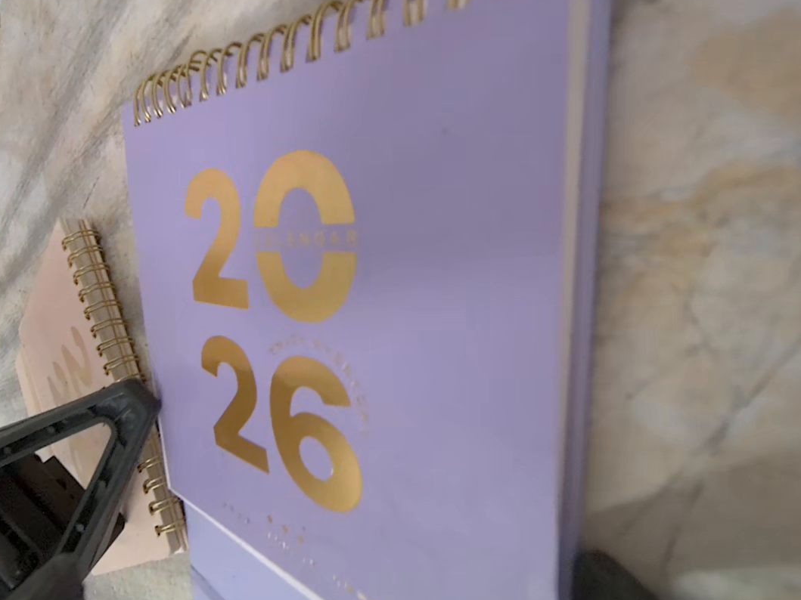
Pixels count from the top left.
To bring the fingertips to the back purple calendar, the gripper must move 0.1 inches right, 2.3 inches up and 1.7 inches forward.
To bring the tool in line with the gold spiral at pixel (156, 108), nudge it left.
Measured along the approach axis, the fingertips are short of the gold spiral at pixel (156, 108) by 4.1 inches.
